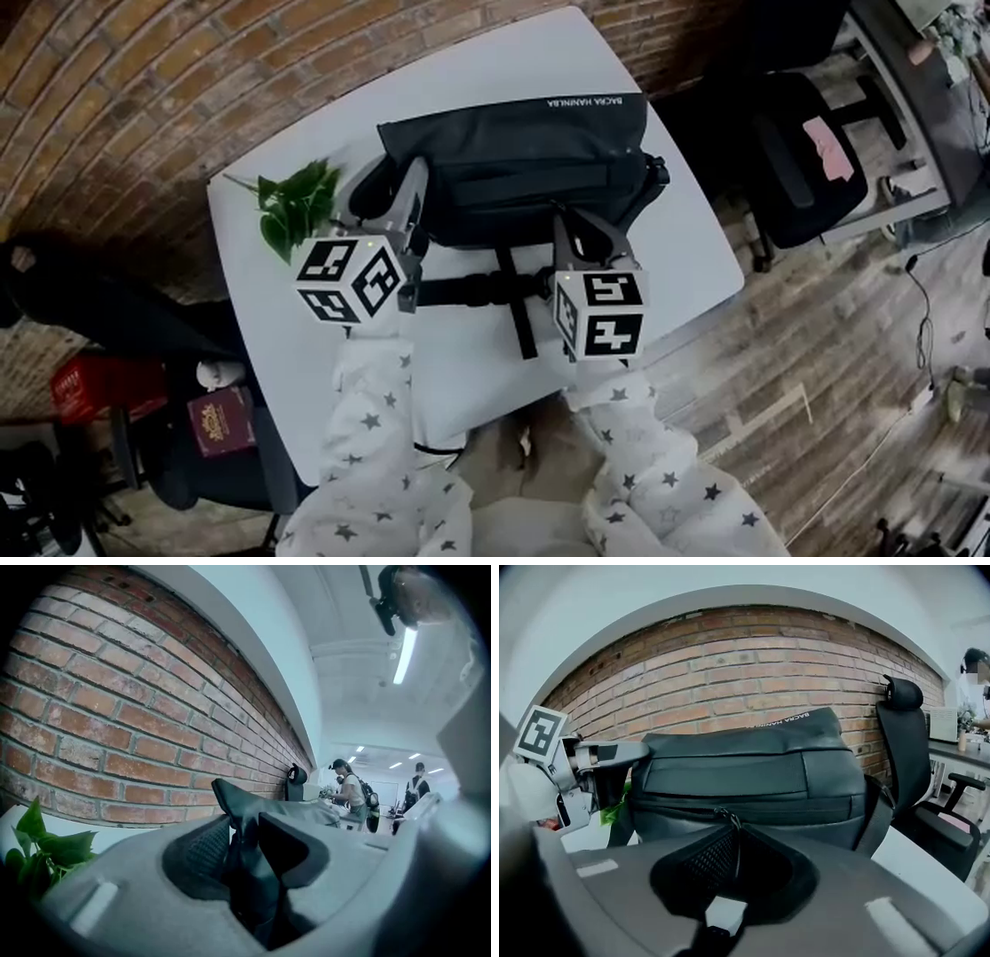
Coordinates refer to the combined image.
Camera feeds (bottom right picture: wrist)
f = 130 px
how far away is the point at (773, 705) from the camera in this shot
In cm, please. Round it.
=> 46 cm
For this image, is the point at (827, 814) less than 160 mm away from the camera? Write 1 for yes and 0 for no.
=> 1
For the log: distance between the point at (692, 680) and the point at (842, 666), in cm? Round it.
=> 63 cm
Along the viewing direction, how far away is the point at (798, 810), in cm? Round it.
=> 10 cm
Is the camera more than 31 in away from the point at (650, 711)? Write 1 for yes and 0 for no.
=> 0
